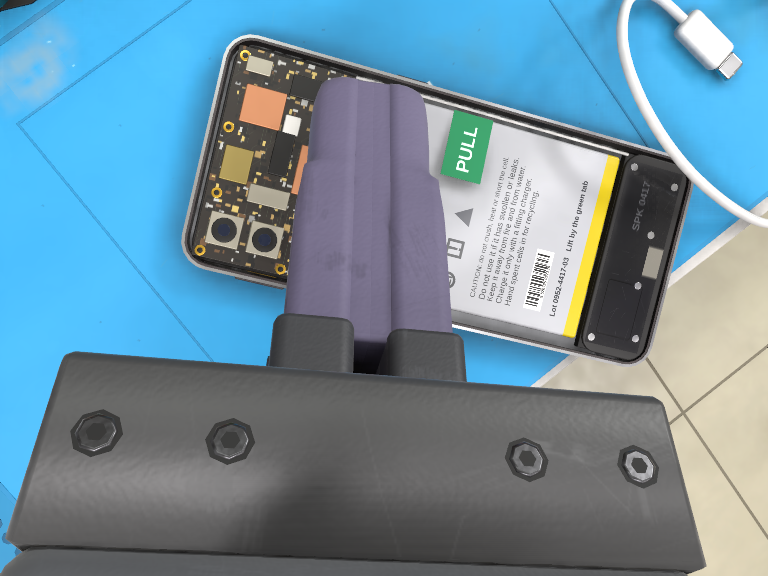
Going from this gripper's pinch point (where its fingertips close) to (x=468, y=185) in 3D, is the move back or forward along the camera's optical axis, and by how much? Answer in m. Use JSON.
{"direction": "forward", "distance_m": 0.089}

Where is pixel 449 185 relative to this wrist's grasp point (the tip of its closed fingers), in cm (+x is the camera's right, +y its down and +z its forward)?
(2.5, 0.0, 8.8)

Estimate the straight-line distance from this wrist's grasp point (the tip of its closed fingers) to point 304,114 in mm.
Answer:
88

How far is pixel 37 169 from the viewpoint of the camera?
204 millimetres

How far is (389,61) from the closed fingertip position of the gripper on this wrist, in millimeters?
99

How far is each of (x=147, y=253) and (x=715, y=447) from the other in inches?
44.75

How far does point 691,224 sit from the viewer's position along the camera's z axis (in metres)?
0.234

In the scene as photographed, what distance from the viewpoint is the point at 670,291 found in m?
1.075

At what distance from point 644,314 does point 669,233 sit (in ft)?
0.096

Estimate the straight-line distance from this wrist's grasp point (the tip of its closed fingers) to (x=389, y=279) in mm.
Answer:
46

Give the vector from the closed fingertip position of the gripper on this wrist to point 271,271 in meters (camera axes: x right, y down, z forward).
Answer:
(-0.033, 0.028, 0.084)

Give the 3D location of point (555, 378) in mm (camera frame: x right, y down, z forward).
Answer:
(280, 148, 1059)

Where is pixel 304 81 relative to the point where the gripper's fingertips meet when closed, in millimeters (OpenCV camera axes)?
(-22, -32, 80)

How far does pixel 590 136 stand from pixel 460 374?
0.160 metres

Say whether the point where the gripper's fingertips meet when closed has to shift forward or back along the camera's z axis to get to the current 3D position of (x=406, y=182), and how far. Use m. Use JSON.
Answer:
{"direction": "back", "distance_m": 0.021}

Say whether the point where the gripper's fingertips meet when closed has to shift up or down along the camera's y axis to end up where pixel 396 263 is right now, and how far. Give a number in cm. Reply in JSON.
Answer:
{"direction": "down", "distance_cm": 3.0}

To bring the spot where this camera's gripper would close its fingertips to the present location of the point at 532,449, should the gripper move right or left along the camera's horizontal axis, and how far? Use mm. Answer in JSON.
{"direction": "right", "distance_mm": 19}

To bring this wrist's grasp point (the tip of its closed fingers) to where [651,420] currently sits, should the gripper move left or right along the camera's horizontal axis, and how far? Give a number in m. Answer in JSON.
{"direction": "right", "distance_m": 0.034}

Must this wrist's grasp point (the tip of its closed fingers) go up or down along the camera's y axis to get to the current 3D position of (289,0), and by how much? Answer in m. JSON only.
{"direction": "up", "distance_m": 0.060}

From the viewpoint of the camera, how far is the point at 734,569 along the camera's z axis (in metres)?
1.125
